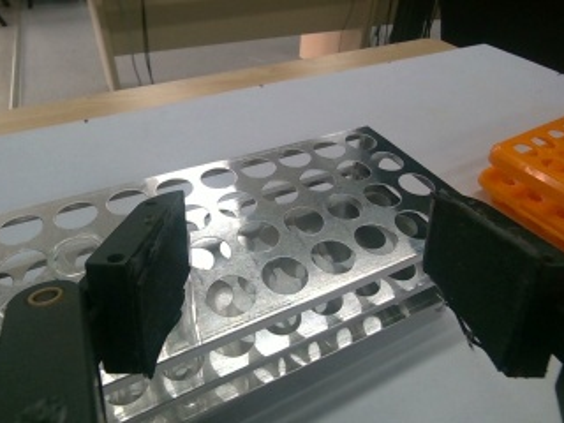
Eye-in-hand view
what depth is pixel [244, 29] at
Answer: 149.2 cm
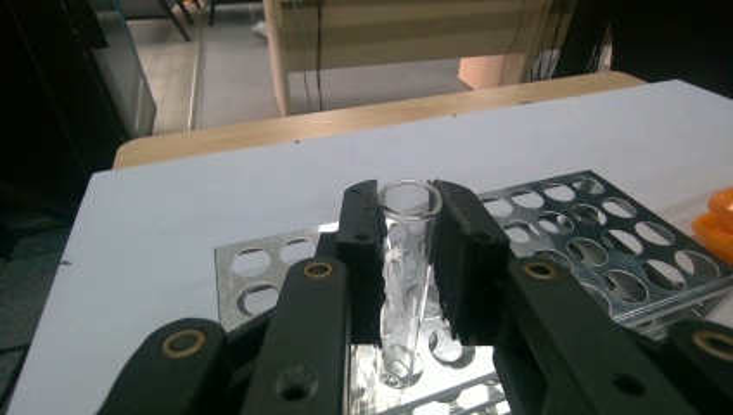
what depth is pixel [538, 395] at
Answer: 6.6 cm
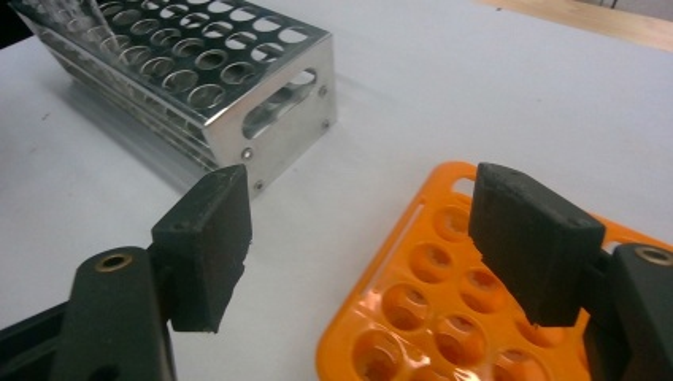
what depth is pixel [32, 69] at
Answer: 34.1 cm
